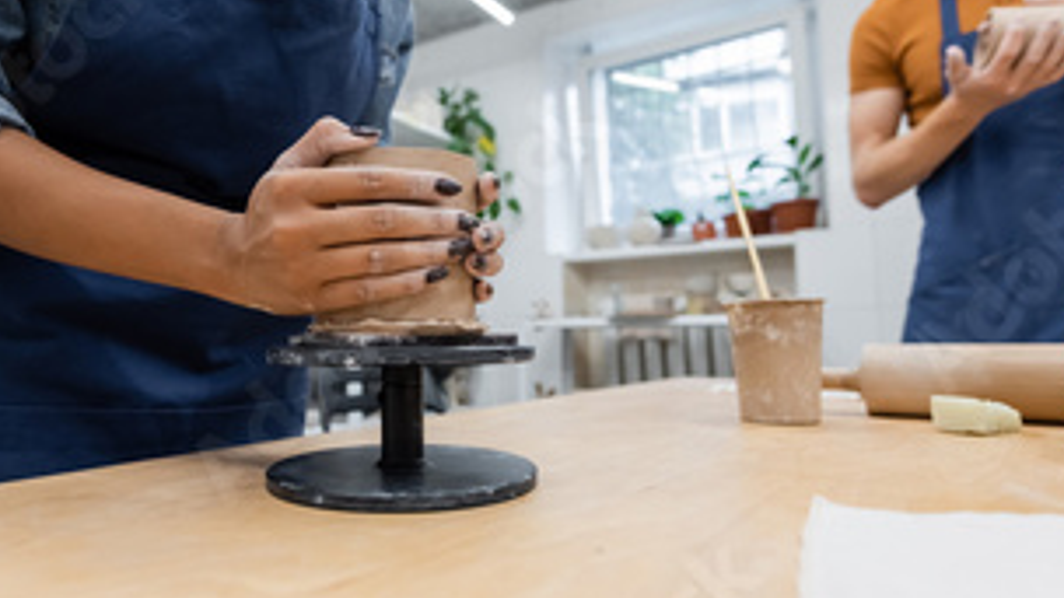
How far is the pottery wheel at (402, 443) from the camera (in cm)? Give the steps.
Opposite edges: (265, 472), (536, 472)
Real size ≈ 21.7 cm
Apparent size = 536 − 265 = 271 px
Focal length ≈ 780 px
Distance = focal length × real size / apparent size = 780 × 21.7 / 271 = 62.5 cm
